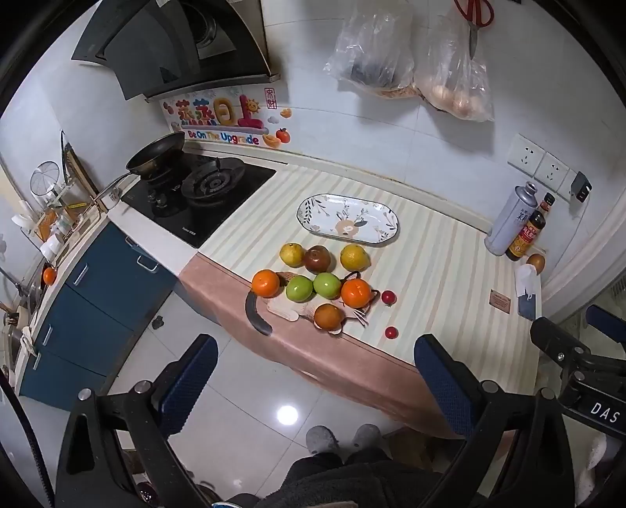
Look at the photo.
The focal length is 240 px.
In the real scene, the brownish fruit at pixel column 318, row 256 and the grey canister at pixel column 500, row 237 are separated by 521 mm, point to point.
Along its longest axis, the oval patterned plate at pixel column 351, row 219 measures 281 mm.
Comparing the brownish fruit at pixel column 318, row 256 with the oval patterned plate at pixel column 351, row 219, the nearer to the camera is the brownish fruit.
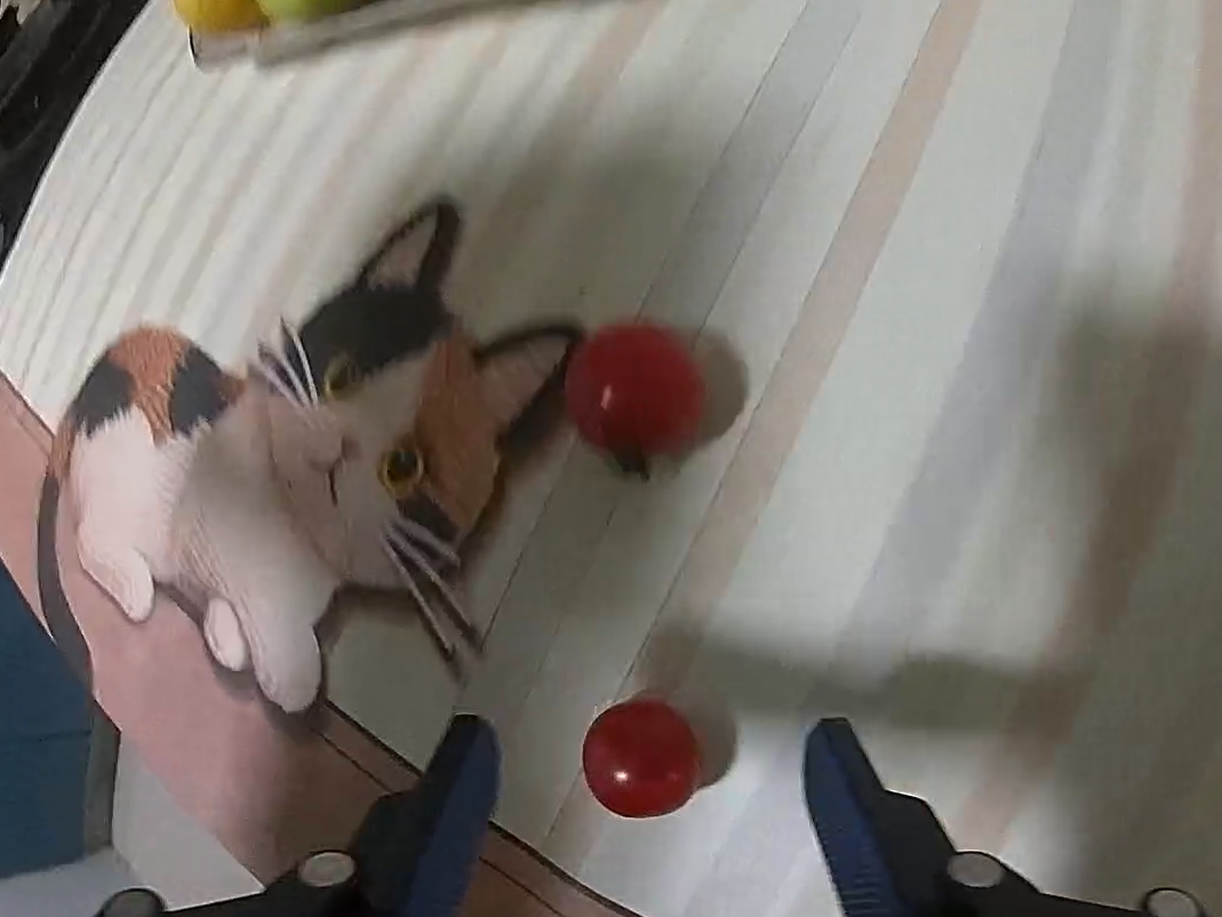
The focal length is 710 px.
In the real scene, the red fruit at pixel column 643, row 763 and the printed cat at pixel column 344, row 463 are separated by 131 mm, point to point.
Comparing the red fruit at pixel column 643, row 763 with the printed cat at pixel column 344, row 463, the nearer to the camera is the red fruit.
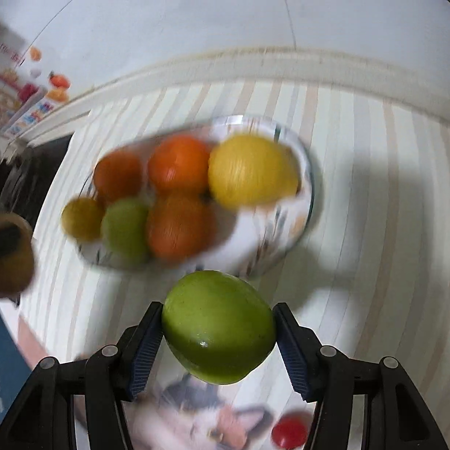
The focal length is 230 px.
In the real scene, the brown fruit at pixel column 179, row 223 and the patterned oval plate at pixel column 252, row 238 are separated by 62 mm, point to point.
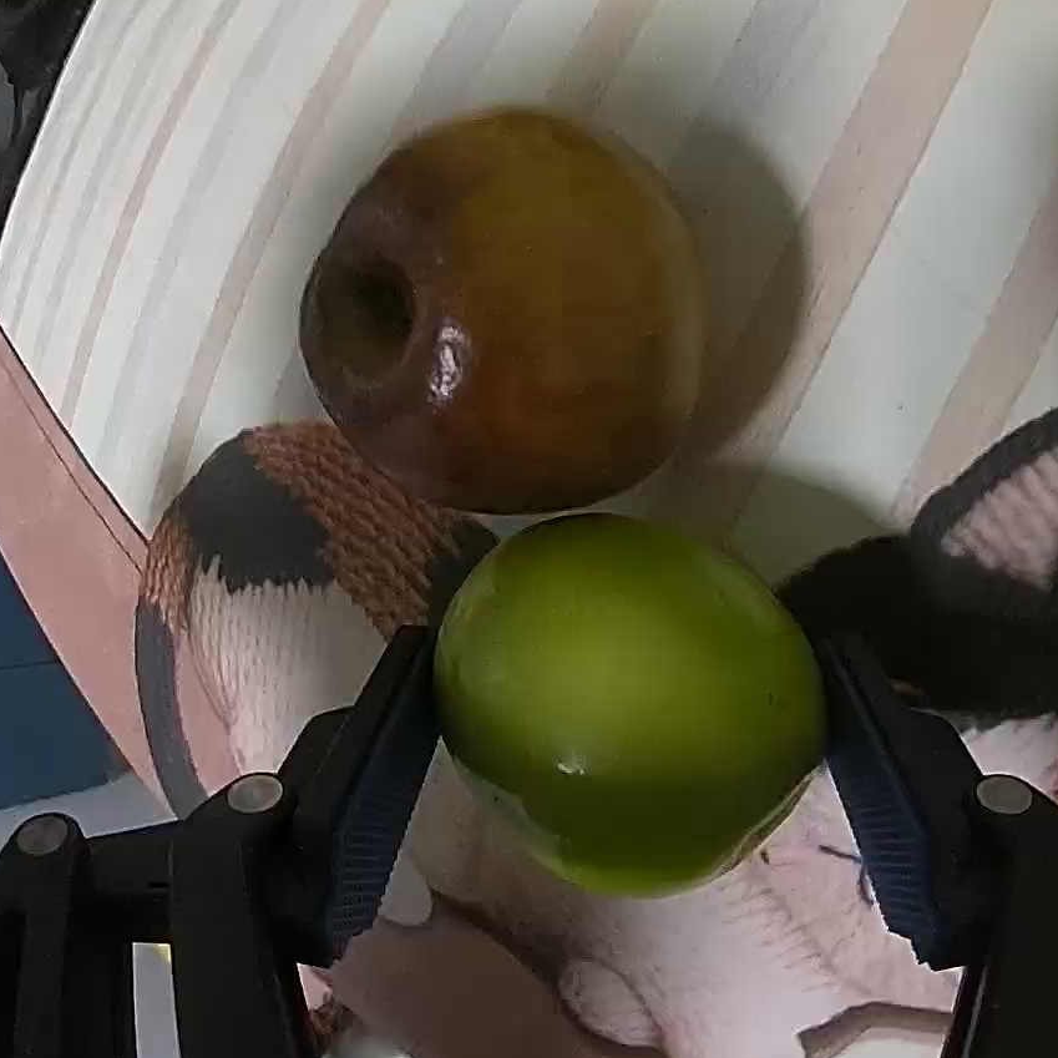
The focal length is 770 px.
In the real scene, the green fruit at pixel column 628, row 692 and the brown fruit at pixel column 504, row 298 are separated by 51 mm, point to point.
